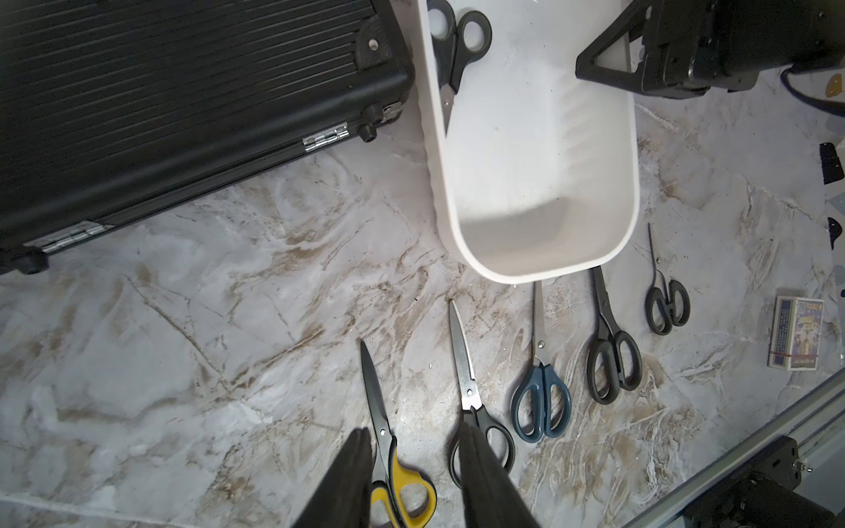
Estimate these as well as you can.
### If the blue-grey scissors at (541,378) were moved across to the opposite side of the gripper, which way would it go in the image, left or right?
Left.

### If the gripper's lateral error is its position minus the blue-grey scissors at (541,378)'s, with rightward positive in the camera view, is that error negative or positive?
Negative.

